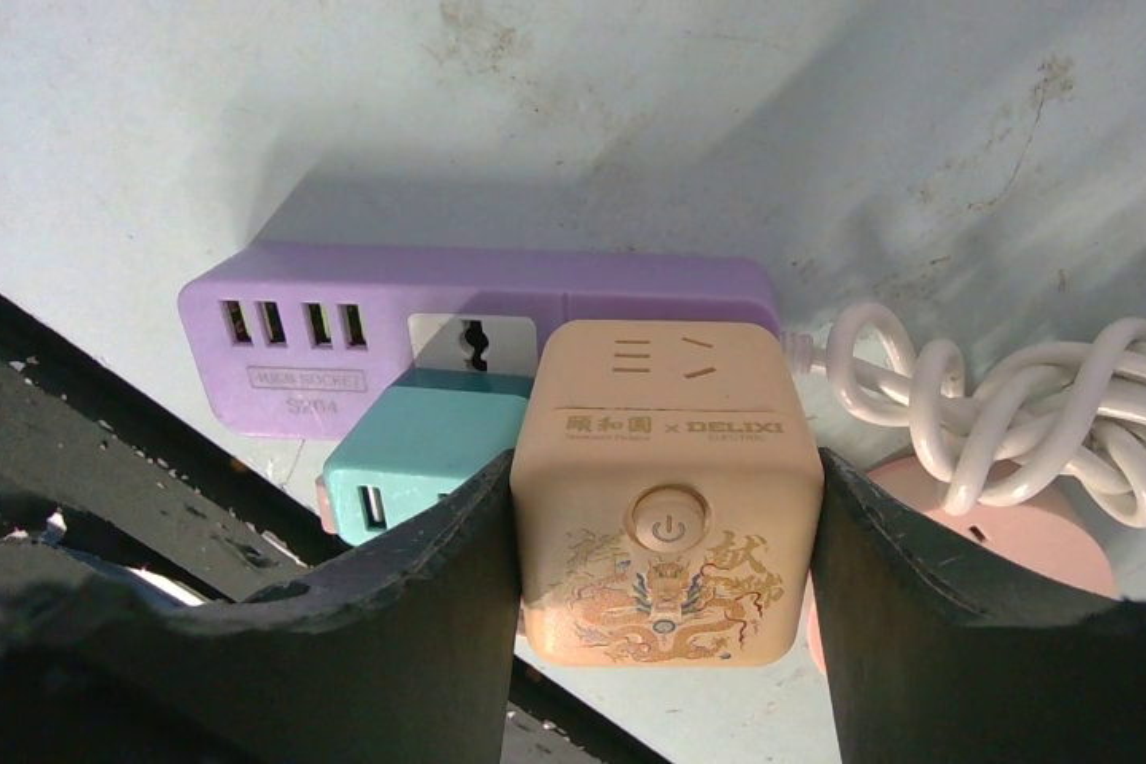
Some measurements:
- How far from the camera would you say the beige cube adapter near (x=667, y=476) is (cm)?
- 11.6 centimetres
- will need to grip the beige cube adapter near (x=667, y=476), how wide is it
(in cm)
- 5.3 centimetres
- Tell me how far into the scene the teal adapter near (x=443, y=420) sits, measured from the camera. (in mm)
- 163 millimetres
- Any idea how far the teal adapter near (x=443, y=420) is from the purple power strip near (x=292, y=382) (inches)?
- 2.2 inches
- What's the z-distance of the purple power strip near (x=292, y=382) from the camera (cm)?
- 18.7 centimetres
